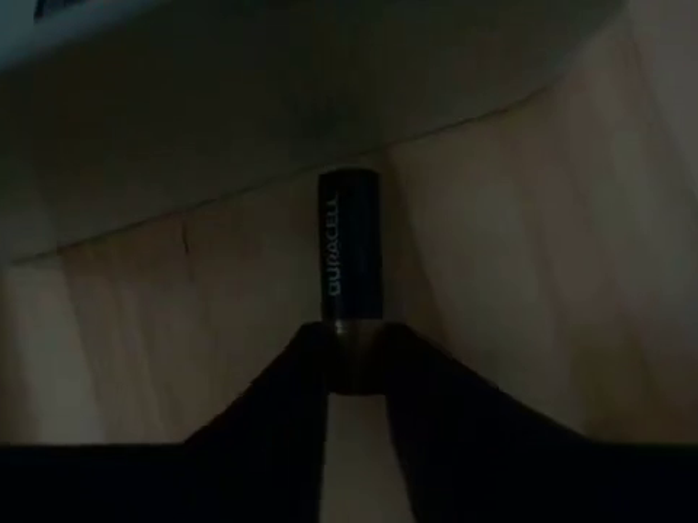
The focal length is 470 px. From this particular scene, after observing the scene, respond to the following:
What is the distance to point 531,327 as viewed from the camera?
9.9 centimetres

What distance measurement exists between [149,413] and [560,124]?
0.369 feet

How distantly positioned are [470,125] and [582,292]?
41 millimetres

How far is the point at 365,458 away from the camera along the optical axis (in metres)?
0.103

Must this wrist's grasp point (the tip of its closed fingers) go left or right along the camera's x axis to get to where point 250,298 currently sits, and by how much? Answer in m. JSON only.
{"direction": "left", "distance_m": 0.024}

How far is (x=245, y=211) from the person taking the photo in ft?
0.344

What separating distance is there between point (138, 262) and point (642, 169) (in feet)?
0.364

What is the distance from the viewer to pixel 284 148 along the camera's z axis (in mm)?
82

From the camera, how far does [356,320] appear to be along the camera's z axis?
0.095 meters

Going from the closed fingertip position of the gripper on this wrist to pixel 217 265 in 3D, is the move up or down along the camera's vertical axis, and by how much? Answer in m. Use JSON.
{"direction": "up", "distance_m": 0.019}

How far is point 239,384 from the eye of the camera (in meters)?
0.106

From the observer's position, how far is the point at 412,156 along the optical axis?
0.102 metres

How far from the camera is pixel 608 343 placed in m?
0.097

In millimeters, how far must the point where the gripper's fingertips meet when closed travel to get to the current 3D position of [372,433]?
19

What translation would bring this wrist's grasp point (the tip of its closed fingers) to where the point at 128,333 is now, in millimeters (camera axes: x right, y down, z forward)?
(-56, -3, 1)

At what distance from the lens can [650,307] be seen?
0.096 meters

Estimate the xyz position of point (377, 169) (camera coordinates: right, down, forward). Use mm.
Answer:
(6, -20, 102)

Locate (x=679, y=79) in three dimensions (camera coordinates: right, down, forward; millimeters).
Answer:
(64, -36, 96)

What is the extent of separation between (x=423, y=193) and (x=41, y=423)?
11.0 cm

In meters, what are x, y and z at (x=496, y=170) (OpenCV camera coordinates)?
(0.030, -0.019, 0.100)
